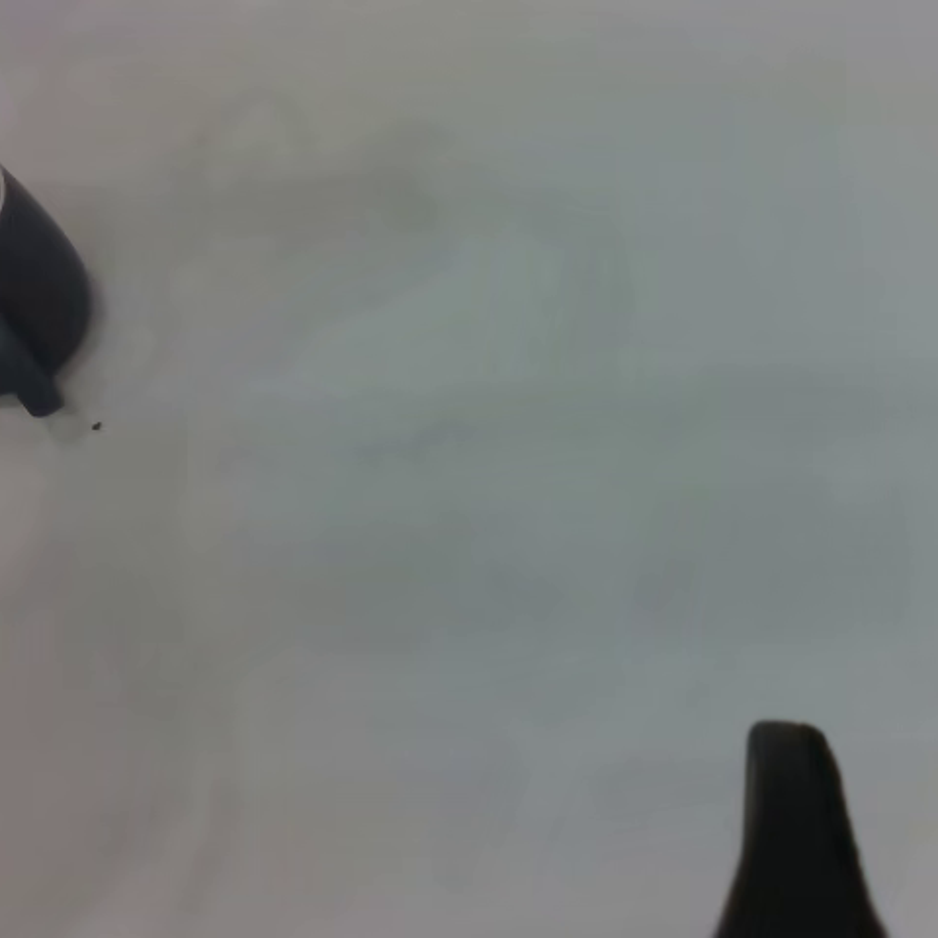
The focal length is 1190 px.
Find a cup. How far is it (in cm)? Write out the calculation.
Pixel: (20, 292)
Edge pixels: (32, 196), (32, 415)
Size in pixels = 415 − 196 = 219 px
True size ≈ 9.7 cm
Depth = focal length × true size / size in pixels = 1190 × 9.7 / 219 = 52.7 cm
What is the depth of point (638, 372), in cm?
55.9
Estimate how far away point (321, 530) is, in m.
0.520
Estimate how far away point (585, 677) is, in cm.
48.5
